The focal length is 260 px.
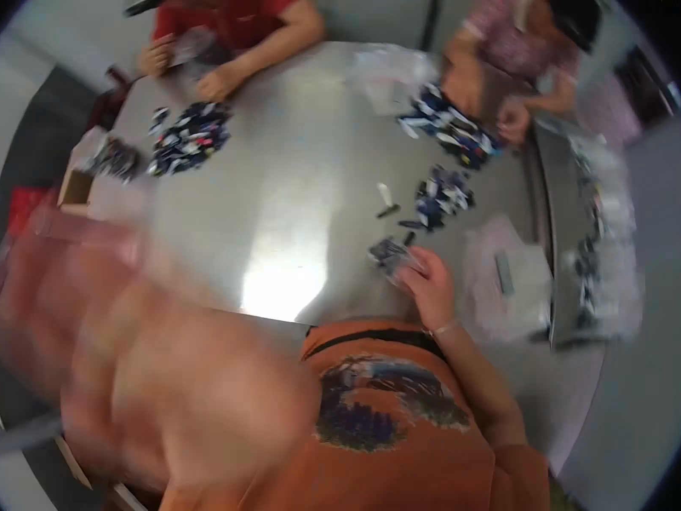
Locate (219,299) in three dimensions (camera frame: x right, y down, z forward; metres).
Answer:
(-0.423, 0.152, 0.832)

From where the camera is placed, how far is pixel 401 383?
11.11 inches

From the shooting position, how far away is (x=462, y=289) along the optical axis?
1.435 feet

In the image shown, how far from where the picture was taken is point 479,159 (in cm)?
47.3

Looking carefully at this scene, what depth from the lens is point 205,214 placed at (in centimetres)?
79.6

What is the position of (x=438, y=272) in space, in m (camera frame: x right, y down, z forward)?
(0.141, 0.024, 0.355)

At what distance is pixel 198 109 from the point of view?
0.504 m

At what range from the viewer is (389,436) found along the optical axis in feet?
0.634

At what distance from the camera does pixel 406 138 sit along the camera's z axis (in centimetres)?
52.0

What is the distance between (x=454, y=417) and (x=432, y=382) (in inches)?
3.41

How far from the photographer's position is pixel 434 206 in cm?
46.3

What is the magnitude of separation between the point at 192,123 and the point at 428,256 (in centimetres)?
58.8

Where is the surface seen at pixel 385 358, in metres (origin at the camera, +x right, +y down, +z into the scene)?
(0.059, 0.131, 0.313)

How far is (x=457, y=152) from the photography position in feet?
1.560

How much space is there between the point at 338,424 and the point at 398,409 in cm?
6.5
